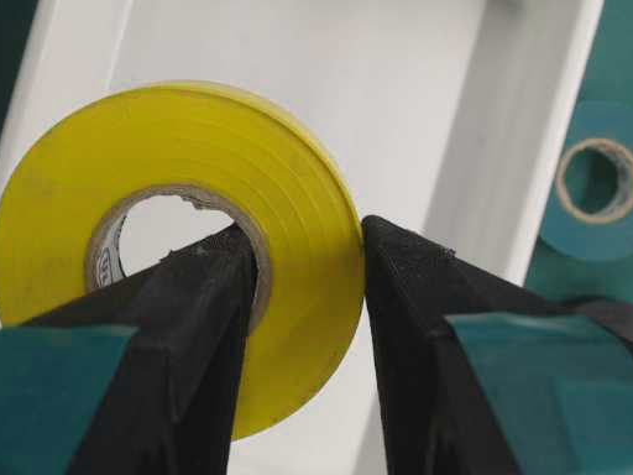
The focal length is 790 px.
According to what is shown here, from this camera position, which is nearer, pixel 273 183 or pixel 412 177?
pixel 273 183

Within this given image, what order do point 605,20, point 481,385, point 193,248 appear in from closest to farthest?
point 481,385, point 193,248, point 605,20

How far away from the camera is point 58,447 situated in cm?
7.4

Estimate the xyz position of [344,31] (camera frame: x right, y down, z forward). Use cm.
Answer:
(1.3, -9.5, 36.3)

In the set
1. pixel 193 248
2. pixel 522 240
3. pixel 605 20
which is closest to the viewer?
pixel 193 248

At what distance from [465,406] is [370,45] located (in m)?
0.299

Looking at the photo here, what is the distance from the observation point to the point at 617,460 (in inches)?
2.80

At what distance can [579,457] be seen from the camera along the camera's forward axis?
2.84 inches

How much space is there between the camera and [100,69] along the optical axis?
0.358 m

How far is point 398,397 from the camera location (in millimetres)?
126

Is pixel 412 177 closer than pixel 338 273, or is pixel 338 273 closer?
pixel 338 273

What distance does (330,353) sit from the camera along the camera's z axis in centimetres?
15.9

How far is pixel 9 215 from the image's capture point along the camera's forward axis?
0.484 ft

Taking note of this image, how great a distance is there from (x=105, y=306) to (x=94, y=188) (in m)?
0.044

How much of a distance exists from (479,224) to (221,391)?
24.6 centimetres

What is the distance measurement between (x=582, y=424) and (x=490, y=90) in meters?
0.306

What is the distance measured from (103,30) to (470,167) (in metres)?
0.180

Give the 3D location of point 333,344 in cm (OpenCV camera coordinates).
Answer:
(0.3, 2.1, 15.8)

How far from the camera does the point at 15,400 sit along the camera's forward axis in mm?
80

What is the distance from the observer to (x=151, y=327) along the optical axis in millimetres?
102

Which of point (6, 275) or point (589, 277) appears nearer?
point (6, 275)

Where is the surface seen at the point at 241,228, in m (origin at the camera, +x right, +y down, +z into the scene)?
(-0.015, -0.002, 0.156)
